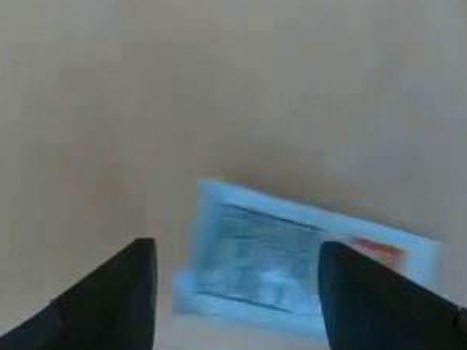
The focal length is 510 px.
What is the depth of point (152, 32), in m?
0.105
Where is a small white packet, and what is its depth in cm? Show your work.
Location: (248, 279)
Edges: (289, 331), (322, 209)
Span in pixels = sqrt((322 - 289)^2 + (331 - 209)^2) = 126 px
Physical span ≈ 3.0 cm
Depth = focal length * physical span / span in pixels = 510 * 3.0 / 126 = 12.1 cm
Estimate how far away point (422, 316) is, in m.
0.073
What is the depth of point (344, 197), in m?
0.115
